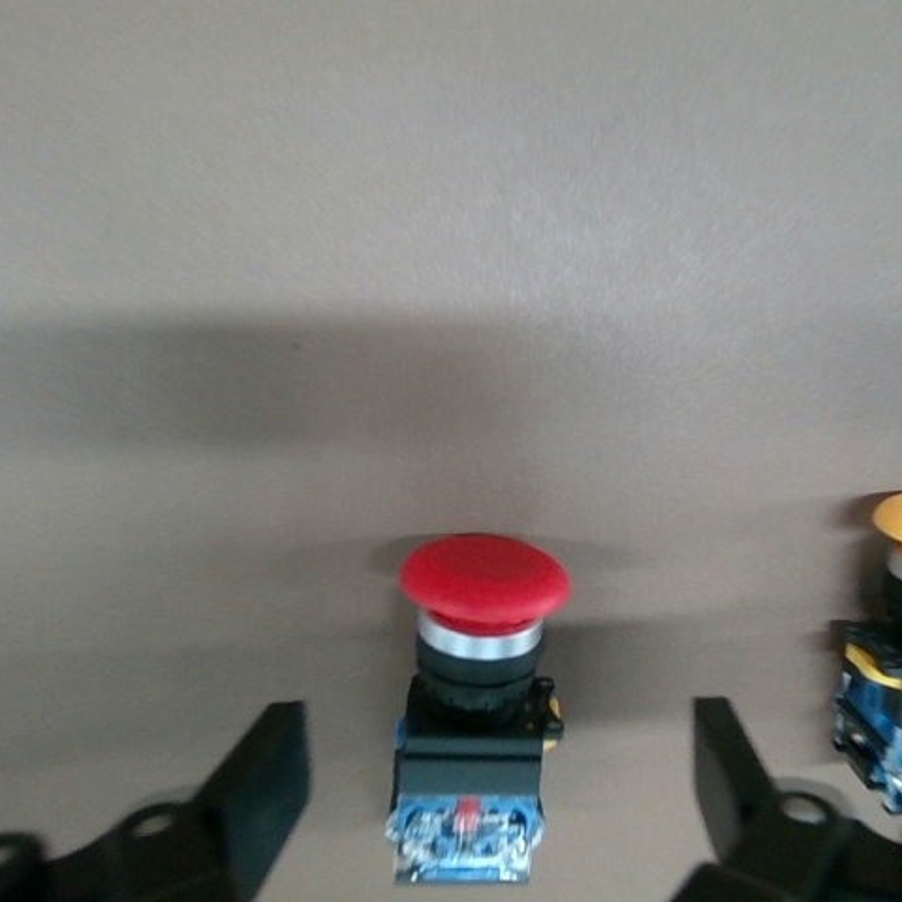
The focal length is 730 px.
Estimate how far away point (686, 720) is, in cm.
19.6
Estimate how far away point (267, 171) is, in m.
0.16
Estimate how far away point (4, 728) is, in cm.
17.3
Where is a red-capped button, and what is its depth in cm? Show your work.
Pixel: (482, 583)
Endpoints: (401, 584), (568, 584)
Span in the image = 568 − 401 = 167 px
True span ≈ 3.7 cm
Depth = focal length × true span / span in the image = 730 × 3.7 / 167 = 16.2 cm
